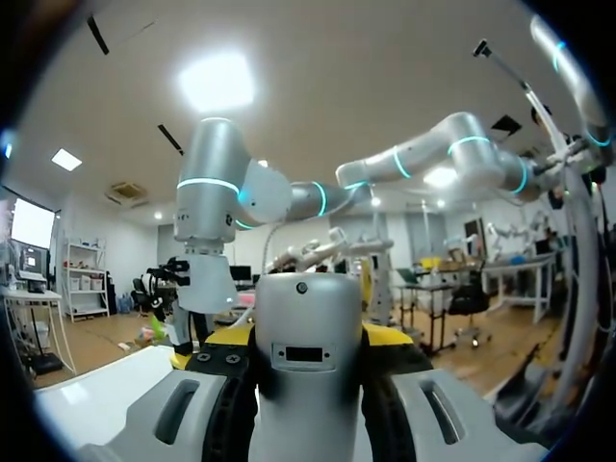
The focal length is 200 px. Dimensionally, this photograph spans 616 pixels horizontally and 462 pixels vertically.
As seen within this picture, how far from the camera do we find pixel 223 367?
60mm

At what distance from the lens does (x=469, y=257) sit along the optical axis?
3199 mm

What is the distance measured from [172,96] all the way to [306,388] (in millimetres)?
2383

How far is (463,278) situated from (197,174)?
4.51 m

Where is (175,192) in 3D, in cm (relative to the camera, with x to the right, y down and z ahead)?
(-275.0, -89.9, 335.6)

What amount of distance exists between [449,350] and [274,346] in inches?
90.32

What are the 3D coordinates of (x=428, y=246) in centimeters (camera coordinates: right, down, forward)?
(275.3, 21.6, 429.8)

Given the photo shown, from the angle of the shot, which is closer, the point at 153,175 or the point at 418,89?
the point at 418,89

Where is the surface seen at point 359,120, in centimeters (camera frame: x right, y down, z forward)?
(56.7, -142.3, 214.5)

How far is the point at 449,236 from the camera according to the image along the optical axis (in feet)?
14.46

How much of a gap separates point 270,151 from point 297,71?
1.38 meters

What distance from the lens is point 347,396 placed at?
68 millimetres

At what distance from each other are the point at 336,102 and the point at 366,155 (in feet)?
3.99

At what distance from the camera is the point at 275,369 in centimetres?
6.9

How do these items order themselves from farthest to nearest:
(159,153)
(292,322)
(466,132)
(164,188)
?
(164,188) > (159,153) > (466,132) > (292,322)

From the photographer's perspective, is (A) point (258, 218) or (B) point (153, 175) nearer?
(A) point (258, 218)

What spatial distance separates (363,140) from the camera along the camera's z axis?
8.282 feet

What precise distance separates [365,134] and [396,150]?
2.26m

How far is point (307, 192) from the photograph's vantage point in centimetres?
48.6

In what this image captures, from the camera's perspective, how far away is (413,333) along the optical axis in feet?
5.50

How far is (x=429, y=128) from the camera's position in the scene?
7.030 feet

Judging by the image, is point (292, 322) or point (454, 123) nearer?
point (292, 322)

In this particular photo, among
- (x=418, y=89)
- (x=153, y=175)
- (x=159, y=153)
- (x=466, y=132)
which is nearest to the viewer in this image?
(x=466, y=132)
